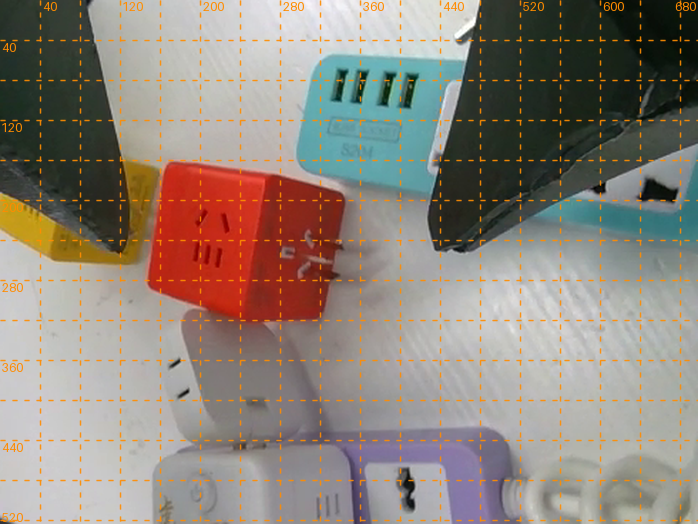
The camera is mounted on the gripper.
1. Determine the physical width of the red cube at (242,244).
0.079 metres
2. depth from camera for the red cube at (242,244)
0.242 metres
